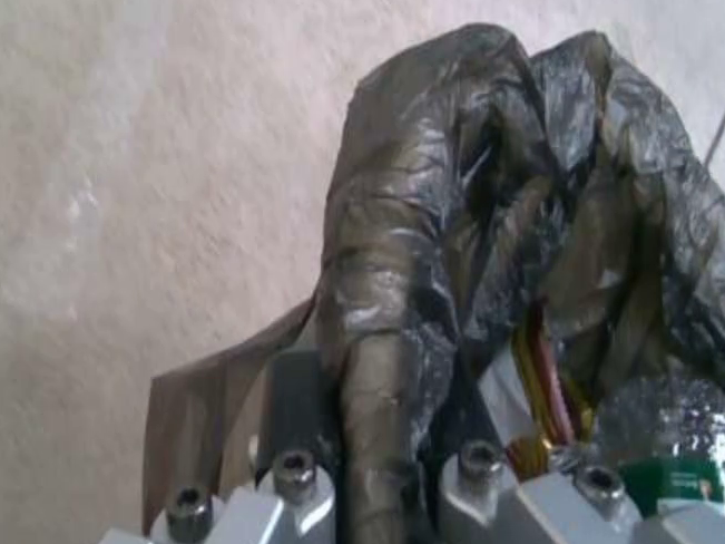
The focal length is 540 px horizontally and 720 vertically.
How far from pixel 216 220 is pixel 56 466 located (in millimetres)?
194

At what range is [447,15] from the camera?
2.463 feet

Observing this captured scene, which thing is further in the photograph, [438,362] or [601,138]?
[601,138]

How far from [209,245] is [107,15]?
184 mm

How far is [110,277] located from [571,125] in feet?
1.074

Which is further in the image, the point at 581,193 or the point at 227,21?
the point at 227,21

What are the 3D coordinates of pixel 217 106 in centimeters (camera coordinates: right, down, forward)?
(-13.4, -11.4, 49.8)

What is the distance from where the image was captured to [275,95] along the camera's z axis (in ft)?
1.764

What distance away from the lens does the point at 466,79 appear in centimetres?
16.5

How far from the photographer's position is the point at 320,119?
21.92 inches

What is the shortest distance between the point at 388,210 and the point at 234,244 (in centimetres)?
33.2

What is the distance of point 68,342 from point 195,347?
9.0cm

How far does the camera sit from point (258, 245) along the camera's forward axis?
0.468 meters

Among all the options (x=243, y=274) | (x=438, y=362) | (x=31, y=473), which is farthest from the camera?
(x=243, y=274)

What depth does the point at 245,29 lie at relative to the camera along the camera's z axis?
0.548 meters

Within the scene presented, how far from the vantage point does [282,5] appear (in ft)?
1.928

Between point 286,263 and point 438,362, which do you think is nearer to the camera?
point 438,362

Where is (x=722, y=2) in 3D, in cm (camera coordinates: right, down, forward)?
(85.3, -47.9, 142.2)

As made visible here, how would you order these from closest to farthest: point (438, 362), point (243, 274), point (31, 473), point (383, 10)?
point (438, 362) → point (31, 473) → point (243, 274) → point (383, 10)

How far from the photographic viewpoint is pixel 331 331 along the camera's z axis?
5.13 inches

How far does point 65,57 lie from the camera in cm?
43.3

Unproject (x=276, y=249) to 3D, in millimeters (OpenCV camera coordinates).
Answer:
(-76, -15, 476)

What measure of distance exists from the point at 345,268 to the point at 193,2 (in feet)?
1.518
